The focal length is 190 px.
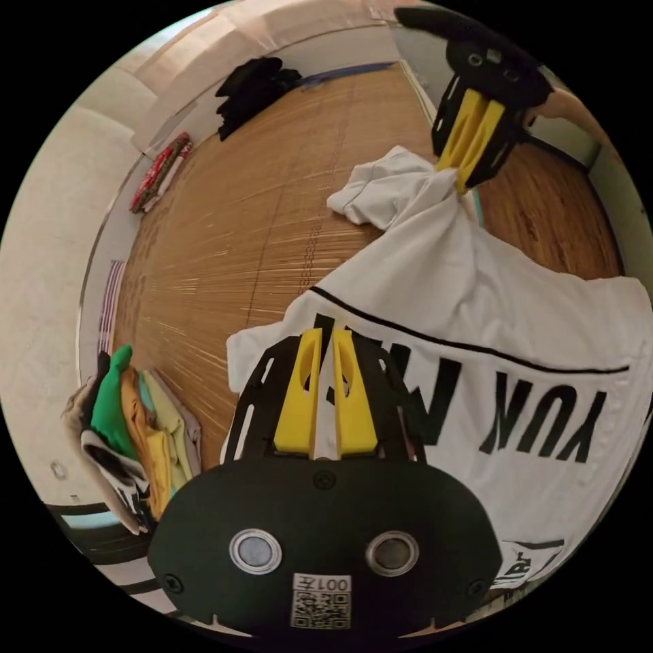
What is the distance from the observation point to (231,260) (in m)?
0.313

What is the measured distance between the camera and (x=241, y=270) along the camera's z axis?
0.975 ft

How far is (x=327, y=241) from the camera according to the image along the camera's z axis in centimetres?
23.4

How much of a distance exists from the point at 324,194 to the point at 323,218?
5.0 cm

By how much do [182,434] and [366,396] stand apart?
40.6 cm

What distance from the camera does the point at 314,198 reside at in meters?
0.254

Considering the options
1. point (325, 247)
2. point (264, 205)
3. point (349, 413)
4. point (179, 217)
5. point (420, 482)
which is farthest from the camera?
point (179, 217)

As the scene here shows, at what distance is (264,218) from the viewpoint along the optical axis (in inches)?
11.51

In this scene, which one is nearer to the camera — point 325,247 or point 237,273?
point 325,247

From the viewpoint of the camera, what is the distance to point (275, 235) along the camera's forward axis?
274mm

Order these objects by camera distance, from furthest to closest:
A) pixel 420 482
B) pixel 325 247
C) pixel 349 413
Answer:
pixel 325 247
pixel 349 413
pixel 420 482

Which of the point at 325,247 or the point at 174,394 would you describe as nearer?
the point at 325,247

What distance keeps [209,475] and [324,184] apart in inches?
13.82

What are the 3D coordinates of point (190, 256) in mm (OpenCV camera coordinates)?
(-369, -200, 398)

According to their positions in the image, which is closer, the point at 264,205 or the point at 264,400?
the point at 264,400

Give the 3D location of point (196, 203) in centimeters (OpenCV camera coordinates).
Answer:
(-44.9, -42.9, 45.6)

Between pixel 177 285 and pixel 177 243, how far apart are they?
183 millimetres

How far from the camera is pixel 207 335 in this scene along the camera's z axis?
1.042ft

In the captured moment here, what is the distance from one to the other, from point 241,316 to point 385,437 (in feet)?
0.917

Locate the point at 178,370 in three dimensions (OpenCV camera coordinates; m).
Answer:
(-0.358, 0.088, 0.360)

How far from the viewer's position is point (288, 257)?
25.6cm

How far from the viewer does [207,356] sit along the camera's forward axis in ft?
1.020

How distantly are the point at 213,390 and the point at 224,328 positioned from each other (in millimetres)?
112
